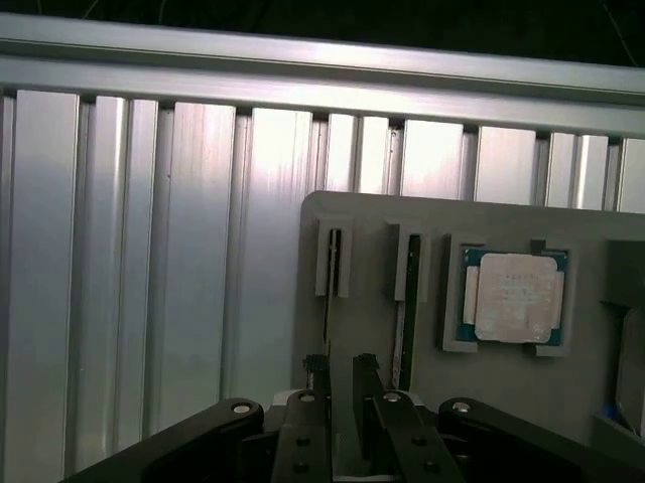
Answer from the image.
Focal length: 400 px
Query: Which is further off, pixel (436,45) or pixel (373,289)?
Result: pixel (436,45)
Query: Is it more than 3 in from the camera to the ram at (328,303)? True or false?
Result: true
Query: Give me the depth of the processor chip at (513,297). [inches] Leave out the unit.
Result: 7.5
